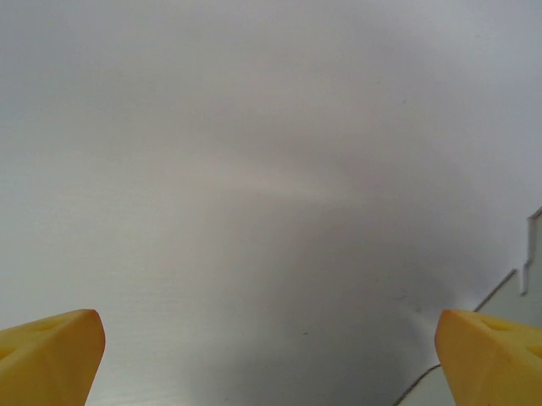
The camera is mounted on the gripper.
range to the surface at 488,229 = 0.369m
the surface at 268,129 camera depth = 0.259m
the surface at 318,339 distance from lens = 0.261m
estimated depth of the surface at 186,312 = 0.219m
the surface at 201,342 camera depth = 0.221m
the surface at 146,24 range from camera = 0.225m
